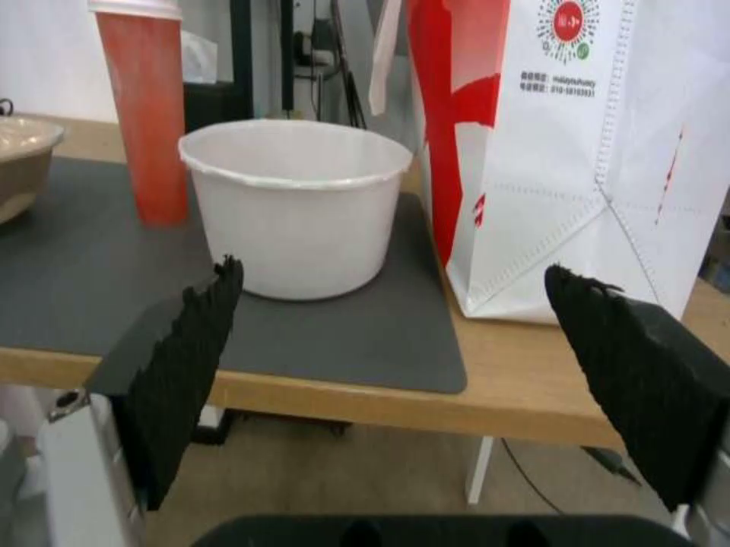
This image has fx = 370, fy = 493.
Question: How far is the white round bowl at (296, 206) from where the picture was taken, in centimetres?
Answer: 29.3 cm from the camera.

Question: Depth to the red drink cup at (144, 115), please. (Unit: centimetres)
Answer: About 39.7 cm from the camera.

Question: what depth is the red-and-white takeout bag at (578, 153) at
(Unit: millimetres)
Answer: About 283 mm.

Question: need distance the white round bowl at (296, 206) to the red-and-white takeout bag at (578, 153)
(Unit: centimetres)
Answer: Around 22.2 cm, point to point.

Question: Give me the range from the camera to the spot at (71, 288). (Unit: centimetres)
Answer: Close to 35.0 cm.

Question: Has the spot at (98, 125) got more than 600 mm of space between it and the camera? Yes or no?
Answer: Yes

